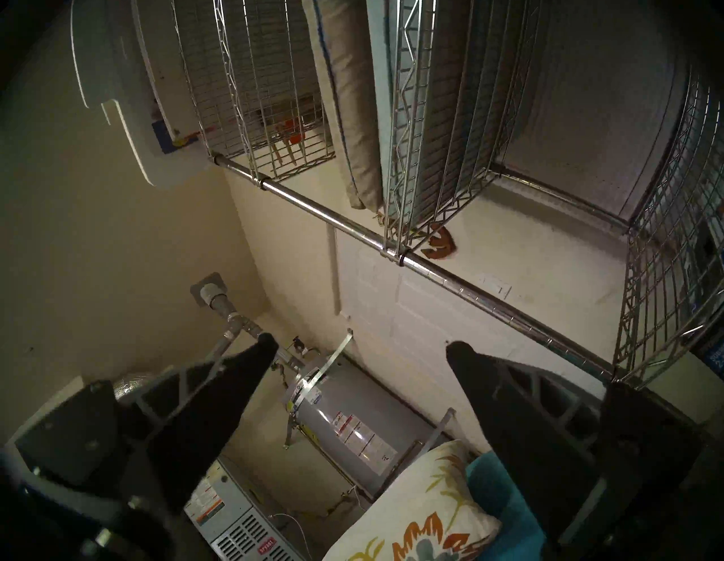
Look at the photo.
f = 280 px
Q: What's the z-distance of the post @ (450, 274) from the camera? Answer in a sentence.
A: That's 400 mm.
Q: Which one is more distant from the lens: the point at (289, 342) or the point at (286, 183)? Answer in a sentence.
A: It would be the point at (289, 342).
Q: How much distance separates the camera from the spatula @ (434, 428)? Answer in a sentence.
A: I can't find the spatula in this picture.
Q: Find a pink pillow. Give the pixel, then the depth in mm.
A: I don't see any pink pillow in this image.
